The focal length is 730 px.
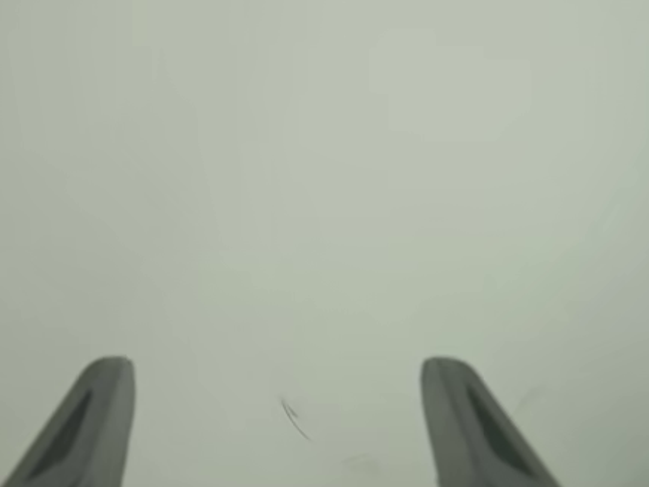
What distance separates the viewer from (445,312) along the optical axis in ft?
2.591

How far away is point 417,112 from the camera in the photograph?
724 millimetres

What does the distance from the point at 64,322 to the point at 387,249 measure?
0.351 metres

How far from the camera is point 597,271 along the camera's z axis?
2.605 feet

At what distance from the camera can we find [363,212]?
29.40 inches

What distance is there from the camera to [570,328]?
811mm

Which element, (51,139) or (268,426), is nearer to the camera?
(51,139)

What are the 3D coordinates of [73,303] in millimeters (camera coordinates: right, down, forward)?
(-264, 63, 743)

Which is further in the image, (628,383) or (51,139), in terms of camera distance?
(628,383)

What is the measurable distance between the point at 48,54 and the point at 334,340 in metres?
0.403

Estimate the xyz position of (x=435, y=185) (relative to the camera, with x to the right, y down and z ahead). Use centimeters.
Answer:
(11.2, -5.7, 74.7)

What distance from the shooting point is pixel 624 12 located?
0.713 meters

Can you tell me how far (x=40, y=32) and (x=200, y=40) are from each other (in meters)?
0.145

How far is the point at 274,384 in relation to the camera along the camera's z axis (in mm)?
795

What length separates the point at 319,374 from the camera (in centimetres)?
79.8

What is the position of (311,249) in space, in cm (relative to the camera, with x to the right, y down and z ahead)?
(-1.3, 0.8, 75.4)

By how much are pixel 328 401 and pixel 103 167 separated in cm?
35.2

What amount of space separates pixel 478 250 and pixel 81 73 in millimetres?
434

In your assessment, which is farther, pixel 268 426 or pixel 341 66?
pixel 268 426

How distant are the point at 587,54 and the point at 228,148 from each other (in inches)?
14.08

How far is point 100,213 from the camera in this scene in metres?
0.720
